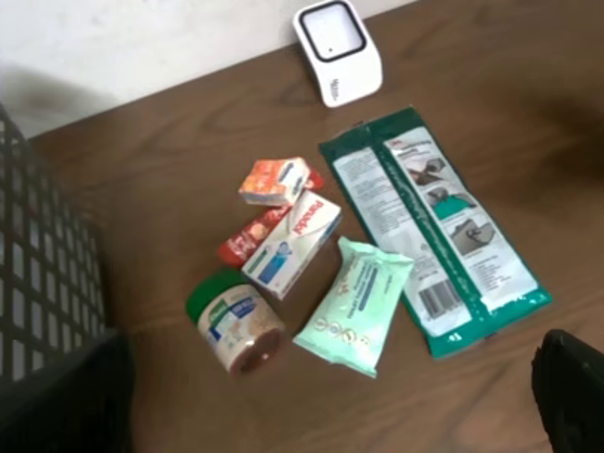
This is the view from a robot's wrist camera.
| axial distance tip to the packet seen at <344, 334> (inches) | 11.5 |
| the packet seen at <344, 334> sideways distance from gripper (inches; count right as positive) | 0.5 |
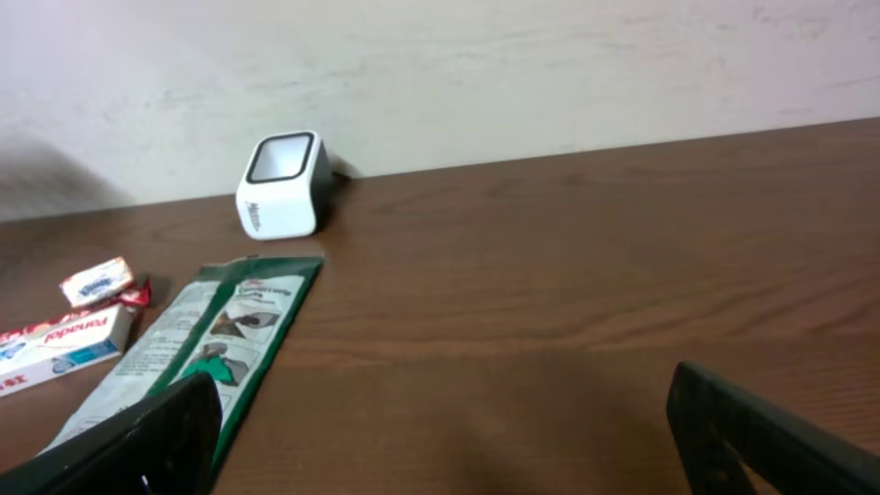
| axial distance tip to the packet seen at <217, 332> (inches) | 8.9 |
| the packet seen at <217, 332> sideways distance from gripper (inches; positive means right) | -7.0 |
